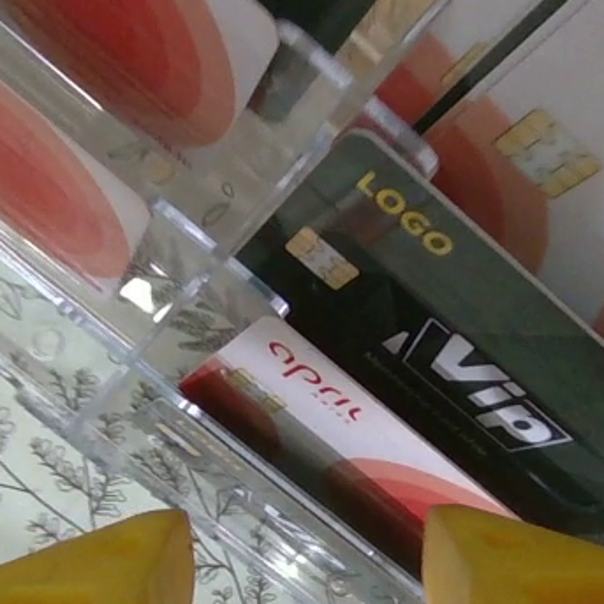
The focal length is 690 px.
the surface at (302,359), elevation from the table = 2.6 in
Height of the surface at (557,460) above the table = 2.8 in
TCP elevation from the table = 3.3 in
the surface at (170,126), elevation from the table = 2.8 in
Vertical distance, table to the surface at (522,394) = 3.0 in
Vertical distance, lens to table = 6.9 in
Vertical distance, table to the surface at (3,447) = 0.0 in
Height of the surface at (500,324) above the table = 3.3 in
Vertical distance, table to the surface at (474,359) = 3.0 in
